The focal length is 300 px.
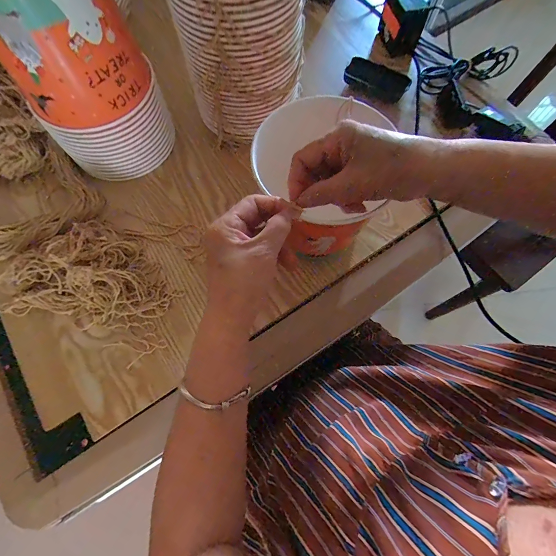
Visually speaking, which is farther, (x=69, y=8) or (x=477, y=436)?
(x=69, y=8)

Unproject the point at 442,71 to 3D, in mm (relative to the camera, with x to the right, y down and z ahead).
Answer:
(283, -356, 523)

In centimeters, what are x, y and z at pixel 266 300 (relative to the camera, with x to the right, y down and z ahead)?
(-1.6, 3.0, 39.9)

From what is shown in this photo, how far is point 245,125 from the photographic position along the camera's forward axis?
0.458 meters

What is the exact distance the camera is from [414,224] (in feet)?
1.456

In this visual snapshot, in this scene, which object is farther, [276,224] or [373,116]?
[373,116]

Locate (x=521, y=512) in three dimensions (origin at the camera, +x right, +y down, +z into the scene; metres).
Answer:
(0.134, 0.129, 0.167)

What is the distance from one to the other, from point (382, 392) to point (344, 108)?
32.5cm

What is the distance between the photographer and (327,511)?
0.790 ft

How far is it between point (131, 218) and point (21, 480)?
33.4cm

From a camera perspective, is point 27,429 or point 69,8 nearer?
point 69,8

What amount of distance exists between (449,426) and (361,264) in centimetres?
23.2

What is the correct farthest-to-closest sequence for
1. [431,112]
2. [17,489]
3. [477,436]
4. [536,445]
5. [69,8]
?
[431,112] → [17,489] → [69,8] → [477,436] → [536,445]

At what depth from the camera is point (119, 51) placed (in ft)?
1.129

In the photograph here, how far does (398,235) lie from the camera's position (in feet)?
1.455

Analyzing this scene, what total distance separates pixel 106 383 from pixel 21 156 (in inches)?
14.02

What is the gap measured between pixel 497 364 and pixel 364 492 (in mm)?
187

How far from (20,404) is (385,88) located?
70.2 centimetres

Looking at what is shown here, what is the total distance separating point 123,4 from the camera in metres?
0.586

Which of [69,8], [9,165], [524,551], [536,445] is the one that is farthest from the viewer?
[9,165]

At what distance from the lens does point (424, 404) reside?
0.987 ft

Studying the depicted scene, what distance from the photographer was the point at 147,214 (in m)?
0.446

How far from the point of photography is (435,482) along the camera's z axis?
8.39 inches
